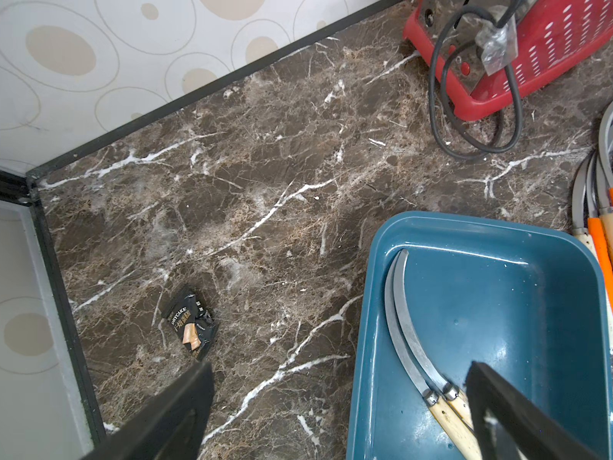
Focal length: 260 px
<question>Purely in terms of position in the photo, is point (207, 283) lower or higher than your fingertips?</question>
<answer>Point (207, 283) is higher in the photo.</answer>
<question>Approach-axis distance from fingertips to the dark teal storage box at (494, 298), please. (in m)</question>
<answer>That'd be 0.196 m.</answer>
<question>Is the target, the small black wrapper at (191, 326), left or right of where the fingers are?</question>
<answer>For the small black wrapper at (191, 326), it's left.</answer>
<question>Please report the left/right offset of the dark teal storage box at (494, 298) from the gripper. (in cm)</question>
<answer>About 19.8 cm right, I think.</answer>
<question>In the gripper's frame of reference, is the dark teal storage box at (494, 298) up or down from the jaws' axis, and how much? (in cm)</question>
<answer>Shift 13.6 cm down.</answer>
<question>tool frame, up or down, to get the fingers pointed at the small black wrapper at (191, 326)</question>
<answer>Move down.</answer>
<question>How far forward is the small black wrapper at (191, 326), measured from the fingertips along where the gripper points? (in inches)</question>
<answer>About 6.7 in.</answer>
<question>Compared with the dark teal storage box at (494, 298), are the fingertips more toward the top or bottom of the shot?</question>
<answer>The fingertips are closer to the bottom edge than the dark teal storage box at (494, 298).</answer>
